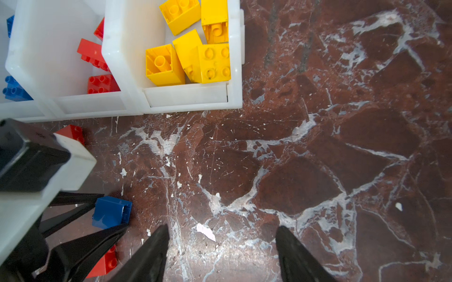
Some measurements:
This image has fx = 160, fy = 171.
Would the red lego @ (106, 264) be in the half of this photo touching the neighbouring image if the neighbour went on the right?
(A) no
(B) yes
(A) no
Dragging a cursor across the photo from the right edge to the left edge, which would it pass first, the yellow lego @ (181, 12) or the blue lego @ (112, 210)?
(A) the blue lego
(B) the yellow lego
(B) the yellow lego
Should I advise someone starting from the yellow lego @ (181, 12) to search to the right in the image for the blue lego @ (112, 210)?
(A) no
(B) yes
(A) no
